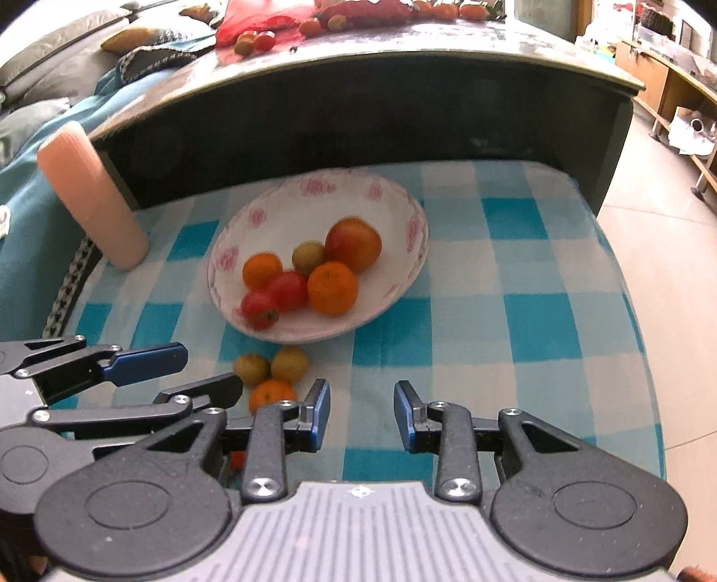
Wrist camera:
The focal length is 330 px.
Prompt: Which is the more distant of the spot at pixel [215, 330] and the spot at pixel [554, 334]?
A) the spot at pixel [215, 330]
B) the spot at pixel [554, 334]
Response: A

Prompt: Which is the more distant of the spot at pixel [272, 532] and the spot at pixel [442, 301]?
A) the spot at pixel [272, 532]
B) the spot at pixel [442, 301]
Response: B

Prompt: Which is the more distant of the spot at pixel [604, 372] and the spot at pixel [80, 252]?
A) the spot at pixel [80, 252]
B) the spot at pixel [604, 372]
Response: A

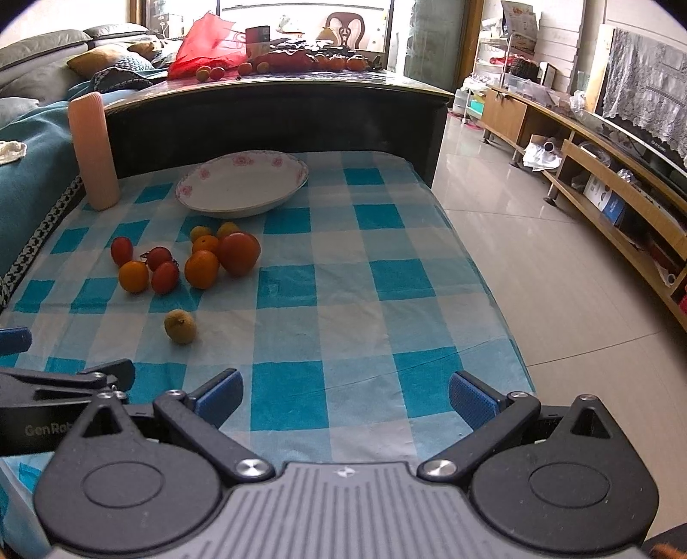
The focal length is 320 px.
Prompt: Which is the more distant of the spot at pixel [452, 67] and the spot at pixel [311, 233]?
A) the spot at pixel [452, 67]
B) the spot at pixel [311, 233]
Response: A

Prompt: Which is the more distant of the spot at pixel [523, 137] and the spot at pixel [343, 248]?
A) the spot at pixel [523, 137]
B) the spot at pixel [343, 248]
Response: A

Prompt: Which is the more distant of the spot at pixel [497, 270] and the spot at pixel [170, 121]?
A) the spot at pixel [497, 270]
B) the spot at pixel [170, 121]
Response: A

